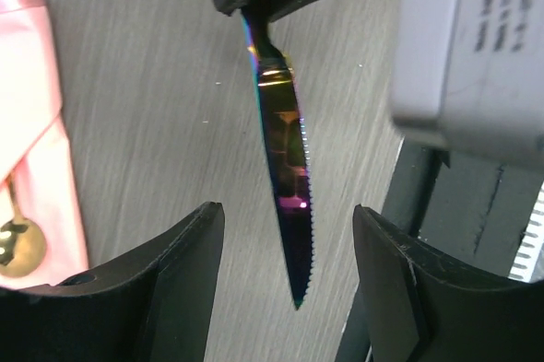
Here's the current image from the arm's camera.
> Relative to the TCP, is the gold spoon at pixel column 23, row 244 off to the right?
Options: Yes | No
No
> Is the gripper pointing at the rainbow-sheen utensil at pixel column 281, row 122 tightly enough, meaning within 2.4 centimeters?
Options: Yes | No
Yes
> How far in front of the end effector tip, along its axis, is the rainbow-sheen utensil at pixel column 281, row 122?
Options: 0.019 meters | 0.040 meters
0.040 meters
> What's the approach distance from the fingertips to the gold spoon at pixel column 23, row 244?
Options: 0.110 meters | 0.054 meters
0.054 meters
